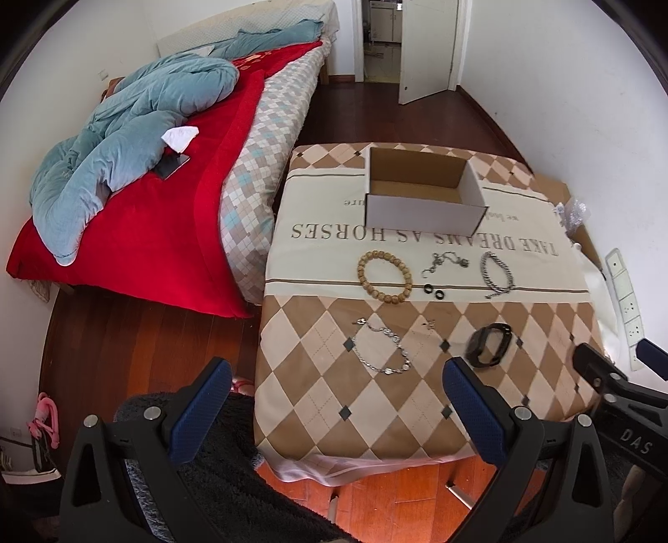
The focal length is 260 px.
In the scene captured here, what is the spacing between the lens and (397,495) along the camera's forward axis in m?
0.529

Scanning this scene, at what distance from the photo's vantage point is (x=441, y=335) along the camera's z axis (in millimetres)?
303

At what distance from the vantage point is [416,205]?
0.330 metres

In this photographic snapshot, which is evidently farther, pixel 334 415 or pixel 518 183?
pixel 518 183

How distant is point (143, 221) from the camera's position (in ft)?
1.314

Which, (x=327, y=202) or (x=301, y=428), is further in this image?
(x=327, y=202)

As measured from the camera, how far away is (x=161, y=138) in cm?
43.8

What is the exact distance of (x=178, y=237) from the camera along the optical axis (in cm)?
42.0

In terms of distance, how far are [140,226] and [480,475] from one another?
3.634ft

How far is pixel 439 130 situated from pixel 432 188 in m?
1.282

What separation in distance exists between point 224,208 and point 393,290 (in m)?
0.317

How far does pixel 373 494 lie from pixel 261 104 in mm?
1171

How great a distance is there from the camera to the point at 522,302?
0.313 m

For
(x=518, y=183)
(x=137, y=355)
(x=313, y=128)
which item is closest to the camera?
(x=518, y=183)

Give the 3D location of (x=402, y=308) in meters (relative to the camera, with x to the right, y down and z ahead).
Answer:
(0.086, 0.032, 0.324)

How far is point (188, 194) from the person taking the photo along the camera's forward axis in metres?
0.388

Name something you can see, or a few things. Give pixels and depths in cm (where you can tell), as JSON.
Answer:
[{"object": "silver charm bracelet", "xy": [382, 349]}, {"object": "thin silver chain", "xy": [437, 262]}, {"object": "black smart band", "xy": [489, 344]}, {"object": "wooden bead bracelet", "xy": [385, 276]}, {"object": "small ring", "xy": [429, 323]}, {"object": "bed", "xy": [146, 201], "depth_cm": 39.3}]

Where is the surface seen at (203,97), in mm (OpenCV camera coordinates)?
(-393, -551, 531)
